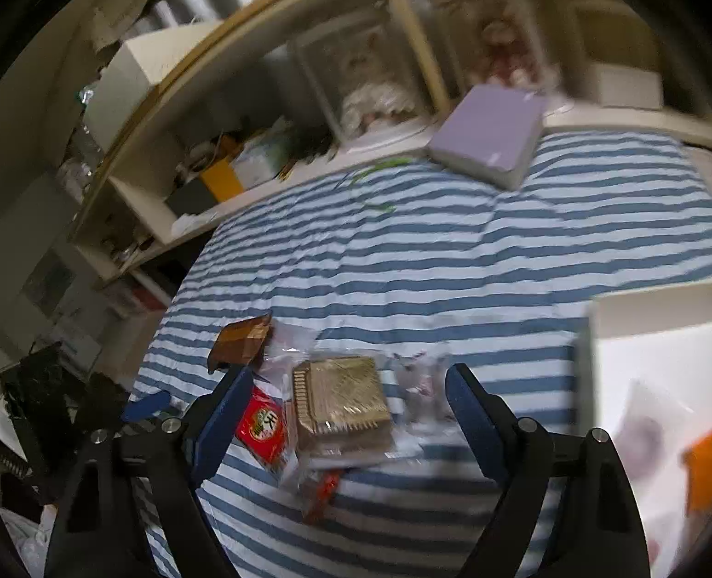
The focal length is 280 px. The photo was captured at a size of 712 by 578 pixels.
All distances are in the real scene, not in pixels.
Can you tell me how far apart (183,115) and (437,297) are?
770mm

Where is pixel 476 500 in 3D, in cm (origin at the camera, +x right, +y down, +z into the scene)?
(6.8, 11.6, 11.4)

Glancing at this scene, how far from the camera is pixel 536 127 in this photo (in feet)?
0.721

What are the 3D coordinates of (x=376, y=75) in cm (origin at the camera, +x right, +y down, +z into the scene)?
(3.2, -31.2, 32.7)

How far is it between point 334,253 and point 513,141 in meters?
0.212

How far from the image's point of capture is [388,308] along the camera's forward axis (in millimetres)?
210

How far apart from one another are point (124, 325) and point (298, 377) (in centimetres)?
154.8

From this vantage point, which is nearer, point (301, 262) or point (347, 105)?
point (301, 262)

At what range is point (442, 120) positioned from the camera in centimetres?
30.3

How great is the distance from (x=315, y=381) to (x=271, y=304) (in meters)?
0.132

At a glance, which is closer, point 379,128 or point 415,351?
point 415,351

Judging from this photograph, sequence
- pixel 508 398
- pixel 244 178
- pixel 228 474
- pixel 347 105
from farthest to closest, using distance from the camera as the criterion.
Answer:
pixel 244 178 > pixel 347 105 > pixel 228 474 > pixel 508 398

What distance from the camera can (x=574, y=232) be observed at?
0.581 ft

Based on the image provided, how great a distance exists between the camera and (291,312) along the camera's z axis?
244 millimetres

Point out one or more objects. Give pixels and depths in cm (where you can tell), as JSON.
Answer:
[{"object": "brown packet", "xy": [243, 340], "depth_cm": 22.1}, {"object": "orange packet", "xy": [703, 453]}, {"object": "white tray", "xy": [652, 329]}, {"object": "clear-wrapped golden-brown cake", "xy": [340, 402]}, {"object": "red packet", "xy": [261, 425], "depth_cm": 16.3}, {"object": "purple box", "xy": [491, 131], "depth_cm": 23.3}]

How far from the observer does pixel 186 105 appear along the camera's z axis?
0.457m

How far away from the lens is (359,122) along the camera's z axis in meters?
0.377

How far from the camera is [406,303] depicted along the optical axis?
0.206 metres
